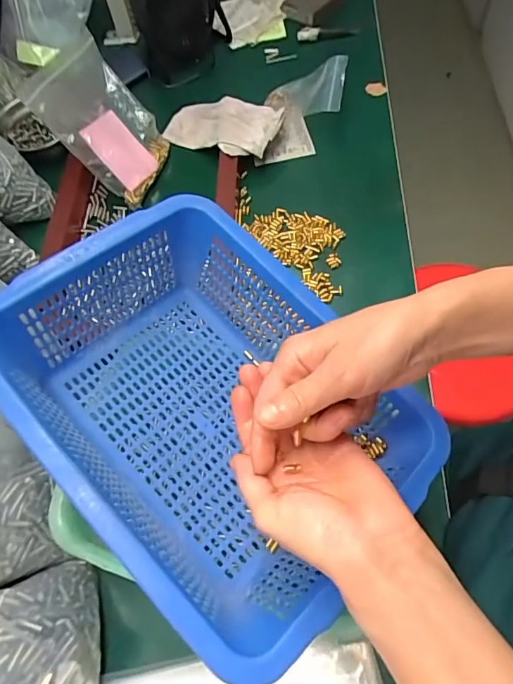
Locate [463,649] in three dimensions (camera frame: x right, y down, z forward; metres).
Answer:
(0.093, 0.139, 0.204)

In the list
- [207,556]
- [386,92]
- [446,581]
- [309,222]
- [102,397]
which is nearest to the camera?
[446,581]

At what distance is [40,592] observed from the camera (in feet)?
1.230

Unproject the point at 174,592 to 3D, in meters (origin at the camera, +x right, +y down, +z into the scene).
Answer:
(-0.048, 0.147, 0.264)

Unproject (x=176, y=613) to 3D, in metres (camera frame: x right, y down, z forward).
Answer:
(-0.046, 0.156, 0.259)

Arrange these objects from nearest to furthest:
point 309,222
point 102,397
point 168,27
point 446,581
point 446,581 → point 102,397 → point 309,222 → point 168,27

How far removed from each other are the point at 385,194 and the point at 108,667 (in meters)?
0.637

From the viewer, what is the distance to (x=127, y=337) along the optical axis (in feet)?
1.403

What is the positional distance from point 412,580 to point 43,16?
93.4 centimetres

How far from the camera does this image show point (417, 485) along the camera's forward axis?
1.063 ft

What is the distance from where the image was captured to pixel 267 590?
0.324 metres

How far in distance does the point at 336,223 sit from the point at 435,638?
0.496 metres

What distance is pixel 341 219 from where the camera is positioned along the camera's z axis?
62.3cm

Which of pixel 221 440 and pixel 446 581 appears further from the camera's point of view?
pixel 221 440

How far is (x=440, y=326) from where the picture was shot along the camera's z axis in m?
0.246

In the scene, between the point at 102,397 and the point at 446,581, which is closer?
the point at 446,581

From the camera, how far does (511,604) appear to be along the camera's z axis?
0.890ft

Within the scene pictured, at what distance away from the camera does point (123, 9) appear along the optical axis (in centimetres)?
75.5

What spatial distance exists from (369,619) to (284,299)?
24.2 cm

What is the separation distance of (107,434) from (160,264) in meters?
0.158

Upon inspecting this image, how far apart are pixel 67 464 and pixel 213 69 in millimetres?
718

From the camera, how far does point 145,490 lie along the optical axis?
37.1 cm

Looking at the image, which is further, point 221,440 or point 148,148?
point 148,148
